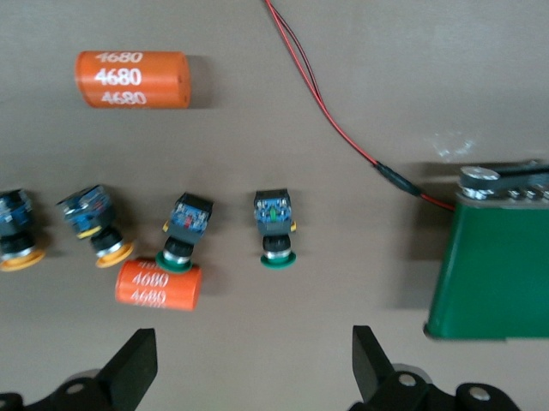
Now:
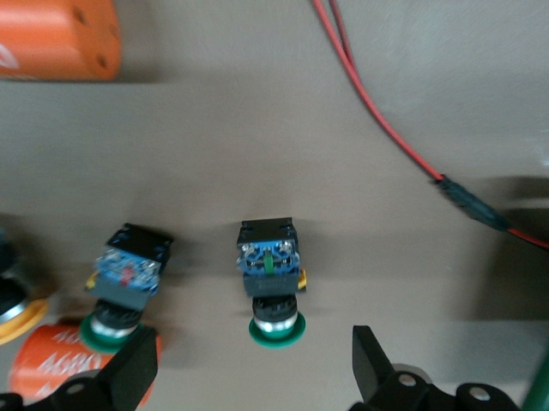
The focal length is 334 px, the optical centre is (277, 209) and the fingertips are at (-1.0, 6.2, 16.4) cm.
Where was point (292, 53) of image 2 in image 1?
[286, 91]
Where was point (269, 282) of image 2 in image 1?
[273, 226]
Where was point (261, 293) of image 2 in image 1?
[268, 233]
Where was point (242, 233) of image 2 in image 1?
[256, 197]
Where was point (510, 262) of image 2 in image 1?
[427, 218]
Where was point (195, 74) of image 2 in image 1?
[230, 103]
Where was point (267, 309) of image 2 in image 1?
[272, 243]
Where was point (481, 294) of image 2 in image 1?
[410, 241]
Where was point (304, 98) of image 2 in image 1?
[293, 116]
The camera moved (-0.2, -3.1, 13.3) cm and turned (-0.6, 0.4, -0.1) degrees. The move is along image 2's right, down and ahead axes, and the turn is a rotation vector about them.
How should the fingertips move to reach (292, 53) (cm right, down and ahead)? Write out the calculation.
In image 1: (286, 91)
Lens distortion: small
With the camera's turn undone = (286, 91) rotated by (0.6, -0.4, 0.1) degrees = (284, 87)
Shift in y = 87 − 53 = 34 px
Pixels from centre = 87 − 209 = -122 px
Depth = (focal length × move down − pixels from centre × move ahead) / shift = (334 × (-3.1) − (-122) × 13.3) / 34 = (-1035.4 − (-1622.6)) / 34 = 587.2 / 34 = 17.3 cm
Right of the camera = (x − centre x) × depth / focal length = (292 − 277) × 17.3 / 334 = 0.8 cm
Down from the camera = (y − centre y) × depth / focal length = (53 − 209) × 17.3 / 334 = -8.1 cm
Offset = (right, down, depth) − fingertips = (0.8, -8.1, 17.3) − (-1.0, 6.2, 16.4) = (1.8, -14.3, 0.9) cm
Between the fingers? no
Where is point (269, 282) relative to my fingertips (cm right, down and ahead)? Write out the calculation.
In image 1: (273, 226)
Lens distortion: small
With the camera's turn undone = (273, 226) rotated by (0.6, -0.4, 0.1) degrees = (271, 222)
Shift in y = 222 − 282 = -60 px
Pixels from centre = 222 − 209 = 13 px
Depth = (focal length × move down − pixels from centre × move ahead) / shift = (334 × (-3.1) − 13 × 13.3) / (-60) = (-1035.4 − 172.9) / (-60) = -1208.3 / (-60) = 20.1 cm
Right of the camera = (x − centre x) × depth / focal length = (269 − 277) × 20.1 / 334 = -0.5 cm
Down from the camera = (y − centre y) × depth / focal length = (282 − 209) × 20.1 / 334 = 4.4 cm
Offset = (right, down, depth) − fingertips = (-0.5, 4.4, 20.1) − (-1.0, 6.2, 16.4) = (0.5, -1.8, 3.7) cm
Between the fingers? no
